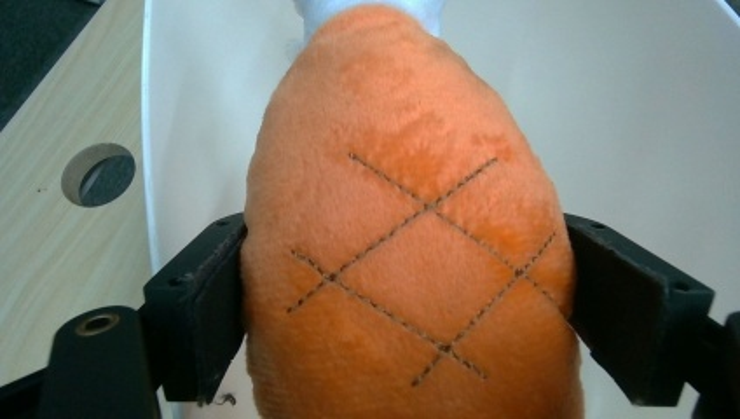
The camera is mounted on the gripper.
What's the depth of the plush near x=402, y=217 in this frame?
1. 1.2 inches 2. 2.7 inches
2
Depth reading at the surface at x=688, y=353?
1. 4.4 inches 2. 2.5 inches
2
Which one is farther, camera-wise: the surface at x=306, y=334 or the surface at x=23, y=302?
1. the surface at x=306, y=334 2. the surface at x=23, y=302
2
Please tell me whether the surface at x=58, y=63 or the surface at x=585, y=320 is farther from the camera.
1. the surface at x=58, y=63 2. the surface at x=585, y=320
1
